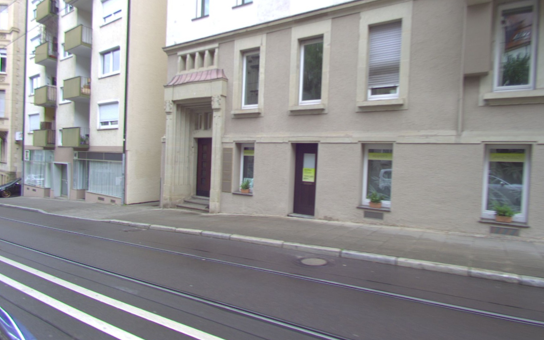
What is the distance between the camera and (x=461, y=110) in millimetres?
7588

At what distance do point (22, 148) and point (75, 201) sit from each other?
10107mm

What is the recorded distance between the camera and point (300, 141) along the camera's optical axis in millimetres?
9839

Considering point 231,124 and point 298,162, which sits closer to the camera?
point 298,162

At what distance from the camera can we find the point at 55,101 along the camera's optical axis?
20523mm

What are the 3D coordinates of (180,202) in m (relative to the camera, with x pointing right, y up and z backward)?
(-3.73, -1.28, -13.36)

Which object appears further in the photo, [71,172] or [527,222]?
[71,172]

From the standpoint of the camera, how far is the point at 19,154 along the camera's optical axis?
87.7 ft

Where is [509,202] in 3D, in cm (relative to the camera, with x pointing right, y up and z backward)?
(551, -74, -748)

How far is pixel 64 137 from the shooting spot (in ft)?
60.3

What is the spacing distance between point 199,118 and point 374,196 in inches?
320

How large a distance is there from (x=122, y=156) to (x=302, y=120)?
9727 millimetres

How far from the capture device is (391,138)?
834 cm

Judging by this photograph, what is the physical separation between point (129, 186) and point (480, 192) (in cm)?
1414

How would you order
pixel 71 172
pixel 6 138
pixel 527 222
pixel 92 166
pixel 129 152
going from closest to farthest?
1. pixel 527 222
2. pixel 129 152
3. pixel 92 166
4. pixel 71 172
5. pixel 6 138

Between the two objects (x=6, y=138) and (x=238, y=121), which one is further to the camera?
(x=6, y=138)

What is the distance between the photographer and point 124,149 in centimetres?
1545

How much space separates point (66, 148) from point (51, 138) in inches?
75.4

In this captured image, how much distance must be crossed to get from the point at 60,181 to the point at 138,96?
31.1ft

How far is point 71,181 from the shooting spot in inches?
755

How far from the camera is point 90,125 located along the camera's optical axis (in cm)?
1772

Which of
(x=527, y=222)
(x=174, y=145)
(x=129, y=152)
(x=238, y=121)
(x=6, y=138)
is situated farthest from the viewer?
(x=6, y=138)

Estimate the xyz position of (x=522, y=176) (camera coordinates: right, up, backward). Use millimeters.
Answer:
(5699, -135, -7343)
